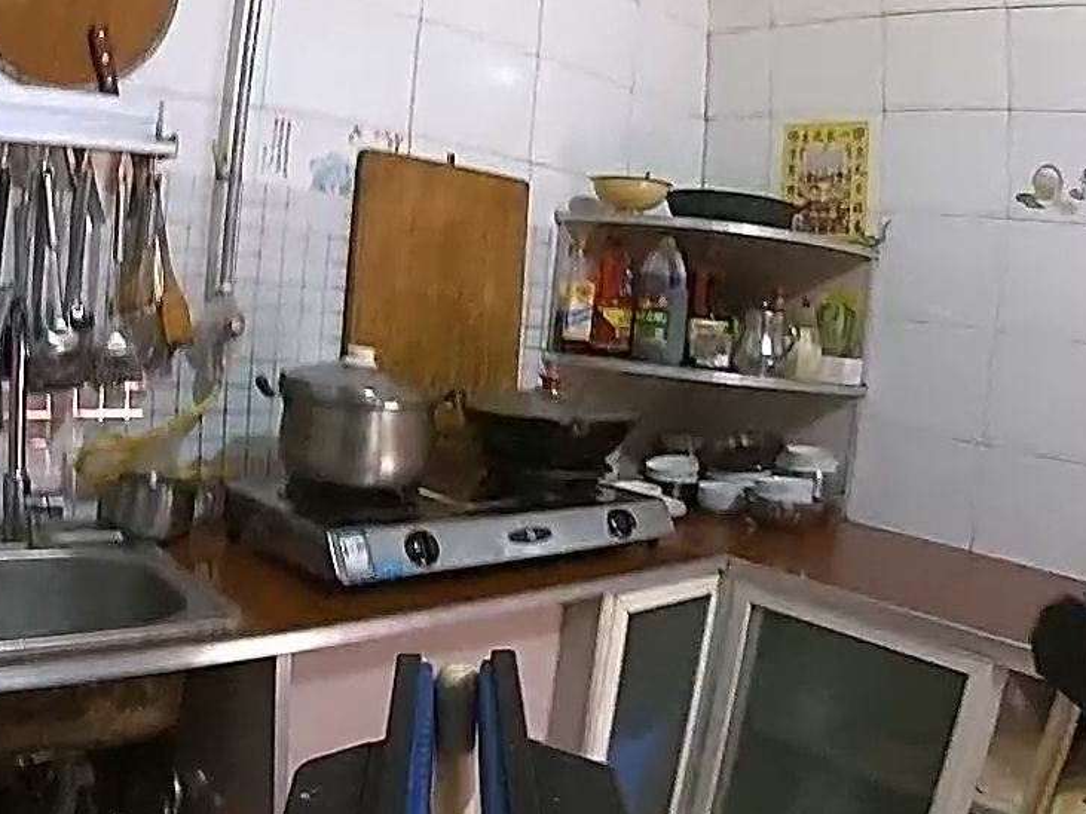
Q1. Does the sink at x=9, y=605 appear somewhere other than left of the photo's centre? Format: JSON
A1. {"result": "no"}

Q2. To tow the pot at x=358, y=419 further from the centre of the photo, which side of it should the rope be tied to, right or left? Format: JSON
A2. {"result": "left"}

